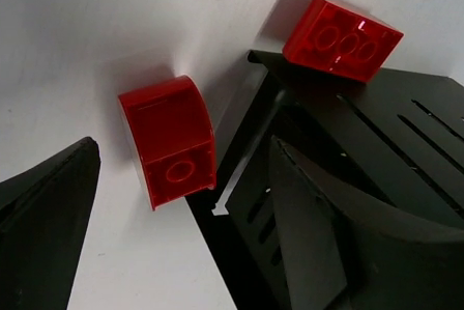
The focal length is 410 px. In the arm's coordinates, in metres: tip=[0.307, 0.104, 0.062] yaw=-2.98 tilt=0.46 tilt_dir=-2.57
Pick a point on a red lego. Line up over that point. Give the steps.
Red lego: pixel (341, 41)
Going straight down, the gripper lands at: (156, 99)
Error right in the image ≈ 0.094 m
Error up in the image ≈ 0.005 m
Image right, in the arm's axes = (cos(yaw), sin(yaw)) = (cos(-2.98), sin(-2.98)) = (-0.987, -0.161)
Image up, in the arm's axes = (-sin(yaw), cos(yaw)) = (0.161, -0.987)
Move = error right × image right + error up × image up = 0.094 × (-0.987, -0.161) + 0.005 × (0.161, -0.987) = (-0.092, -0.020) m
Target = tip + move = (0.307, 0.104) + (-0.092, -0.020) = (0.215, 0.084) m
Distance to move = √((-0.092)² + (-0.020)²) = 0.094 m
Lined up already (within 0.02 m)? 0.094 ≥ 0.02, so no
